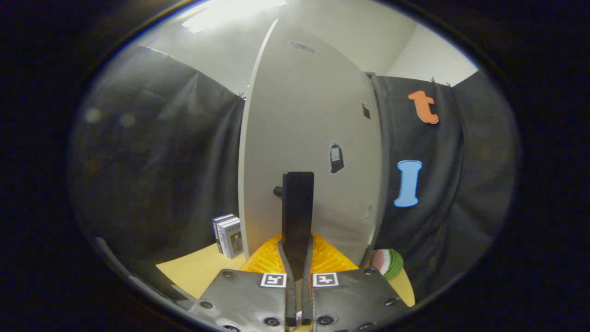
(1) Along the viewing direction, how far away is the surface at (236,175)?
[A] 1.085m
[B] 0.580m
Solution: [A] 1.085m
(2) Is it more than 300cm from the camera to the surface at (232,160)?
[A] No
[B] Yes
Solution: [A] No
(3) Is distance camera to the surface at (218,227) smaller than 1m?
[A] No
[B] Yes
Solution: [B] Yes
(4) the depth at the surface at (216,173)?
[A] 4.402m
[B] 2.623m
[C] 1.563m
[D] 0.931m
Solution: [D] 0.931m
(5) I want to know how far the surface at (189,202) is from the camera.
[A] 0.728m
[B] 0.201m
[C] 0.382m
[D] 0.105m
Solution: [A] 0.728m
